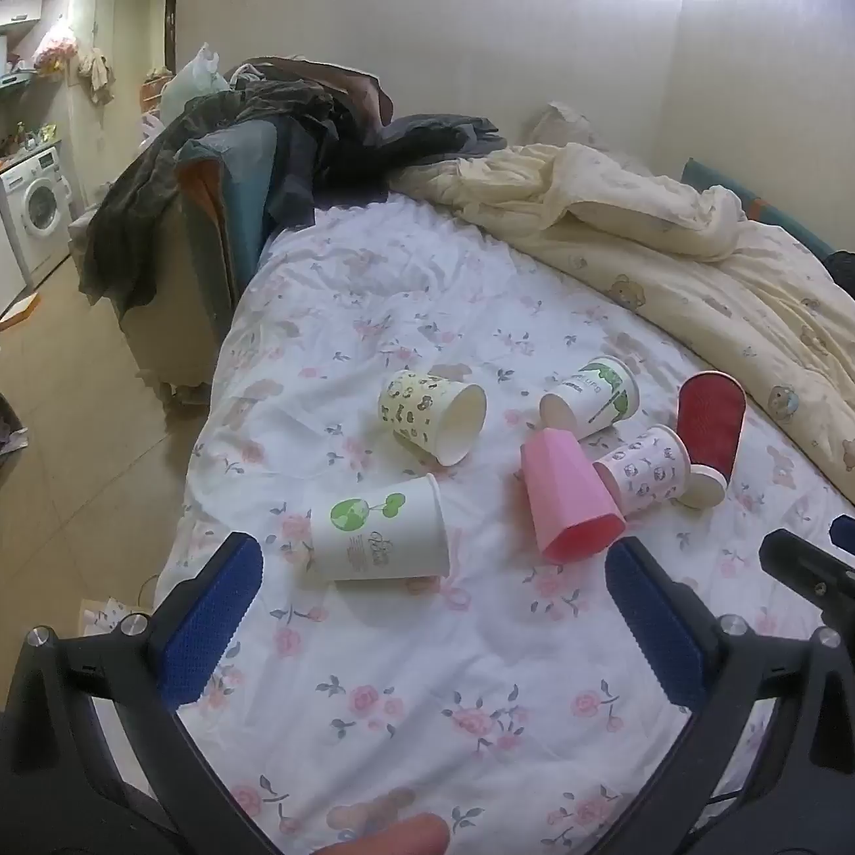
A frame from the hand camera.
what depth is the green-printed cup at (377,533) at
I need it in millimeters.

232 millimeters

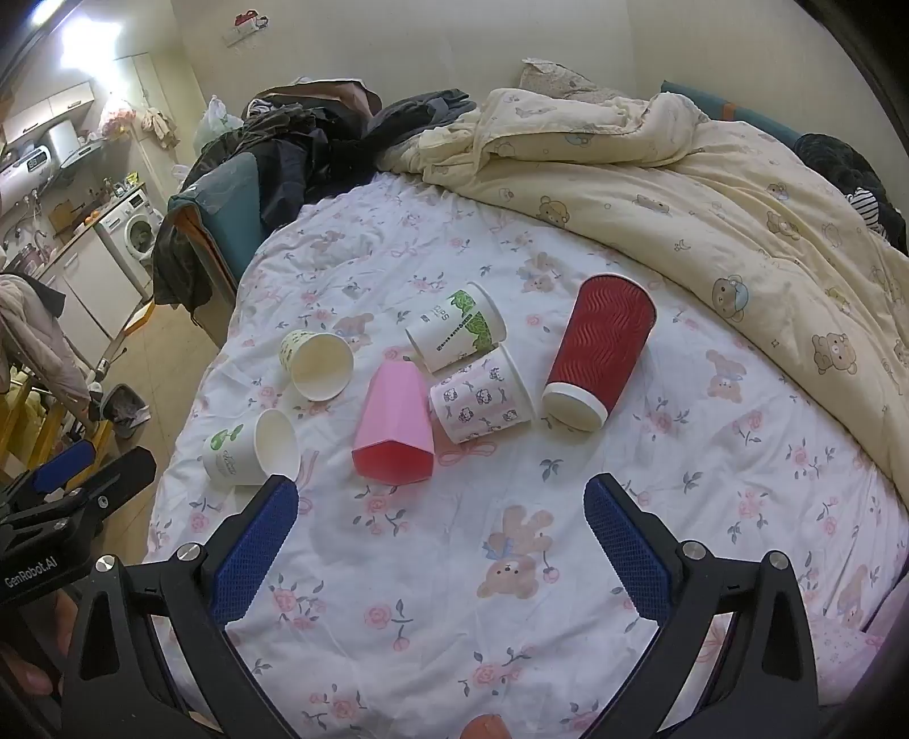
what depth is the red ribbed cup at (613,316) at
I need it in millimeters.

277 millimeters

